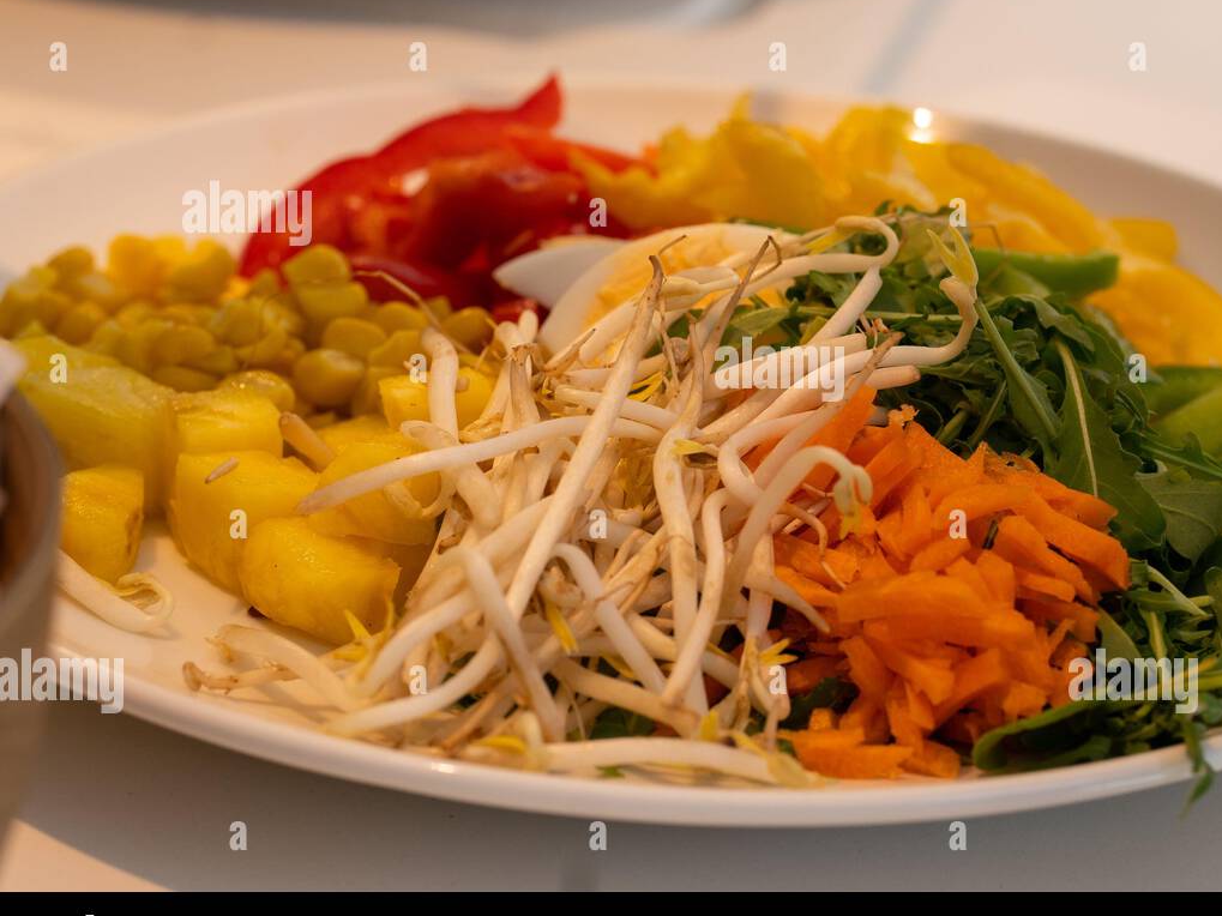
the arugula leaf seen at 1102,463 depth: 39.6 cm.
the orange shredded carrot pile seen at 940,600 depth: 35.7 cm.
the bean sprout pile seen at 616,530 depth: 37.8 cm.
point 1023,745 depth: 35.3 cm.
